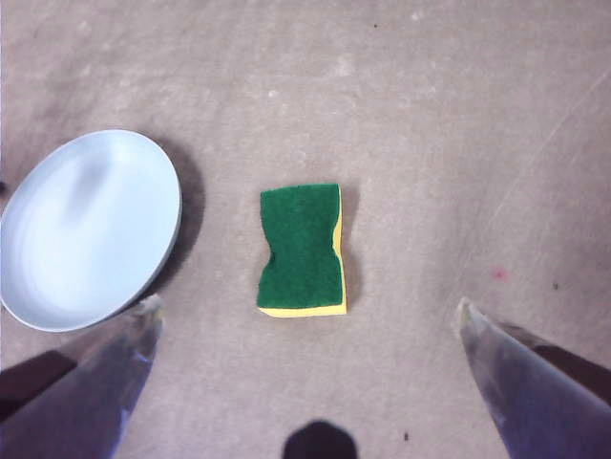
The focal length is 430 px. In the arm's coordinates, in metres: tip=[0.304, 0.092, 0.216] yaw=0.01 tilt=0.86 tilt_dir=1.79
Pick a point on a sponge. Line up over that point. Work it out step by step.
Sponge: pixel (302, 284)
Going straight down, the gripper lands at: (374, 387)
Gap right in the picture ≈ -0.046 m
Gap up in the picture ≈ 0.068 m
Picture right, in the arm's axes = (cos(yaw), sin(yaw)) = (cos(0.01), sin(0.01)) = (1.000, 0.010)
Picture up, in the arm's axes = (-sin(yaw), cos(yaw)) = (-0.010, 1.000)
Move = gap right × picture right + gap up × picture up = -0.046 × (1.000, 0.010) + 0.068 × (-0.010, 1.000) = (-0.047, 0.068) m
New position = tip + move = (0.304, 0.092) + (-0.047, 0.068) = (0.257, 0.160) m
Length of the move = √((-0.047)² + 0.068²) = 0.083 m
Lined up before the move (within 0.02 m)? 0.083 ≥ 0.02, so no
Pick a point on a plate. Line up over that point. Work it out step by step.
Plate: pixel (90, 224)
Going straight down, the gripper lands at: (374, 387)
Gap right in the picture ≈ -0.267 m
Gap up in the picture ≈ 0.153 m
Picture right, in the arm's axes = (cos(yaw), sin(yaw)) = (cos(0.01), sin(0.01)) = (1.000, 0.010)
Picture up, in the arm's axes = (-sin(yaw), cos(yaw)) = (-0.010, 1.000)
Move = gap right × picture right + gap up × picture up = -0.267 × (1.000, 0.010) + 0.153 × (-0.010, 1.000) = (-0.269, 0.150) m
New position = tip + move = (0.304, 0.092) + (-0.269, 0.150) = (0.035, 0.242) m
Length of the move = √((-0.269)² + 0.150²) = 0.308 m
Lined up before the move (within 0.02 m)? 0.308 ≥ 0.02, so no
